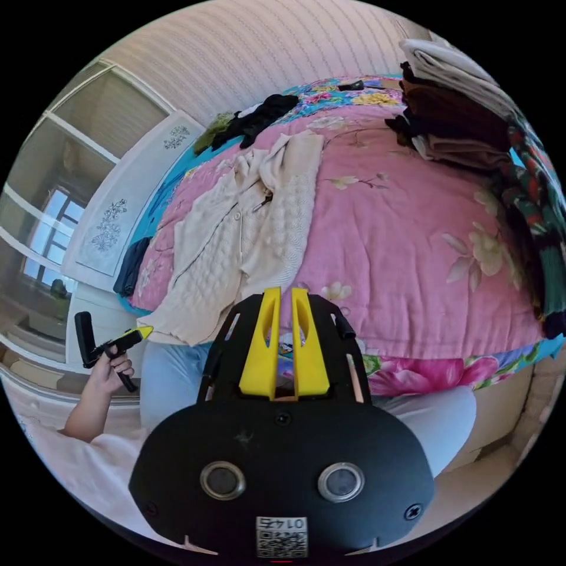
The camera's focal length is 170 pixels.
**How far off is pixel 197,247 from whoever took this picture?
(A) 77.7 cm
(B) 20.6 cm
(C) 40.1 cm
(D) 10.6 cm**
C

**farther from camera: pixel 289,341 or pixel 262,191?
(A) pixel 289,341
(B) pixel 262,191**
B

**Can you tell me which is farther away, pixel 230,260 or pixel 375,263?
(A) pixel 230,260
(B) pixel 375,263**
A

**Is pixel 375,163 more than 50 cm from where the picture was taken?
(A) Yes
(B) No**
B

**How far does pixel 184,282 lie from the point of view of this shot?
(A) 179.0 cm
(B) 392.3 cm
(C) 37.3 cm
(D) 81.7 cm**
C

